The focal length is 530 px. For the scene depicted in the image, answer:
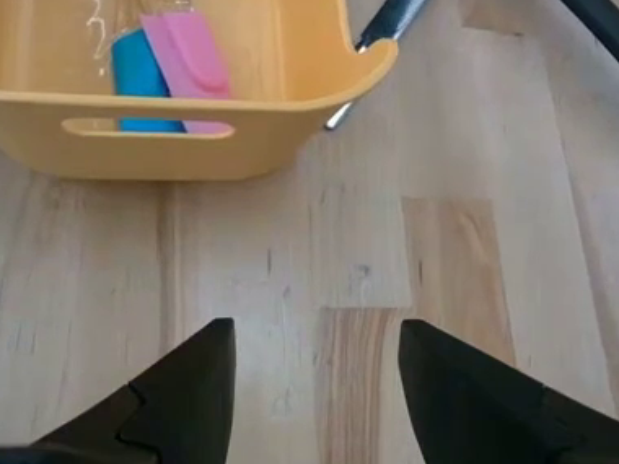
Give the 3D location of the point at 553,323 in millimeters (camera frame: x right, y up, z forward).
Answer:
(104, -39, 233)

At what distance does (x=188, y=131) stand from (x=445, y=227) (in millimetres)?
122

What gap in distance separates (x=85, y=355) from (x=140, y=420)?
5.21 inches

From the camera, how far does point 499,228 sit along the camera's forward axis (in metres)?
0.24

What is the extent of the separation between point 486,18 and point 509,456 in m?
0.26

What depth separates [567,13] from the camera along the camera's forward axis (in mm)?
292

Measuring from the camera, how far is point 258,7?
0.785ft

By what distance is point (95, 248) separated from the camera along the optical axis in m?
0.19

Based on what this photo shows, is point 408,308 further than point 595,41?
No

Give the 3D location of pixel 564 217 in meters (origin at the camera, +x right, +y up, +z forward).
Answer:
(0.117, 0.007, 0.252)

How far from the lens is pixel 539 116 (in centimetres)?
26.6

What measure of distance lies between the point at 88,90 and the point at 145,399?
0.559 feet

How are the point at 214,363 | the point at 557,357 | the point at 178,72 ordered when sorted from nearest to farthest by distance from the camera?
the point at 214,363 < the point at 178,72 < the point at 557,357

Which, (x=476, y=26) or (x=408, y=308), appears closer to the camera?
(x=408, y=308)

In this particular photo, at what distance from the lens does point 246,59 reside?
0.751ft

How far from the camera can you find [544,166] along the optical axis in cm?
25.7

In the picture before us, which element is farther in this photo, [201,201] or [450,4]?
[450,4]

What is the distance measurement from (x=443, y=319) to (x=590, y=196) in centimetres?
10.2

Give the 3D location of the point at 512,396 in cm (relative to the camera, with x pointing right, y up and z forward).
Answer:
(2.7, -2.2, 7.3)

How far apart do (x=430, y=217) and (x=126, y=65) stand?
0.14m

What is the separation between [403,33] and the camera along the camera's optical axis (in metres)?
0.26

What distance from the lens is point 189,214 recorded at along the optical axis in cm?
20.5

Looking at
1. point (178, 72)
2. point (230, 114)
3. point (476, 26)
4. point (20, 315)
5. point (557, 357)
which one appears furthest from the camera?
point (476, 26)
